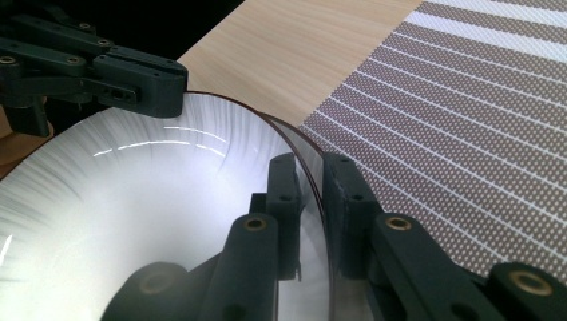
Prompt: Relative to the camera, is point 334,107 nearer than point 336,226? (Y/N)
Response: N

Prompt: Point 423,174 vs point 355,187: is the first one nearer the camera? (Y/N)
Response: N

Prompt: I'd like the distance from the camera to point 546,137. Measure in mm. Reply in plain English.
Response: Approximately 129 mm.

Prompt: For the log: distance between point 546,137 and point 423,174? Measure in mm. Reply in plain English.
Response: About 54 mm apart.

